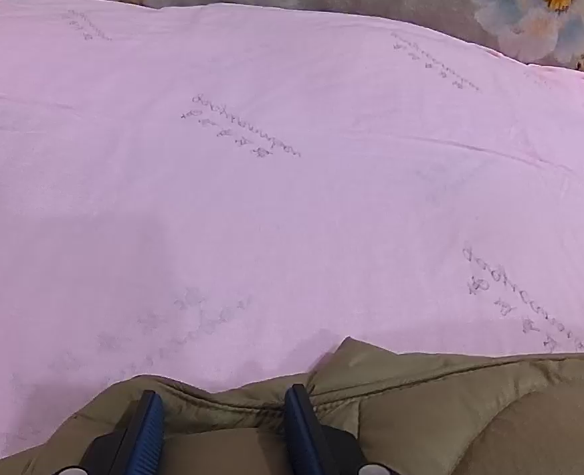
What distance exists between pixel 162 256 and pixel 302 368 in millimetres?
82

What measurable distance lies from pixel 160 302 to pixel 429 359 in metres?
0.111

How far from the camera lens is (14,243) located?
0.173m

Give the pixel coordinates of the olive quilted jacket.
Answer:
[557, 461]

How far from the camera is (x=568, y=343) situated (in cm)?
18.2

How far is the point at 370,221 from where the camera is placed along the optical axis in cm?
22.2

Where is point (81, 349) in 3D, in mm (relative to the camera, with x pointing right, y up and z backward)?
(-82, -43, -142)

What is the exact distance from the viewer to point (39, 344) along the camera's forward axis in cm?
13.9

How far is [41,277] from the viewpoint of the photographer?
0.531 ft

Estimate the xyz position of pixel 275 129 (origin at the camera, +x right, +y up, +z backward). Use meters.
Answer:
(-0.010, 0.074, -0.278)

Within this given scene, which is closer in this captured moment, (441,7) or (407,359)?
(407,359)

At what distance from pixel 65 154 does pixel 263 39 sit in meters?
0.236

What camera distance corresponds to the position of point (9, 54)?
0.274 meters

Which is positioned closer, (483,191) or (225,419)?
(225,419)

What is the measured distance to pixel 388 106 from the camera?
31.9 cm

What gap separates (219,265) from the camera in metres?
0.185

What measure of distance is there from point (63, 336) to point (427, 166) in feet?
0.795
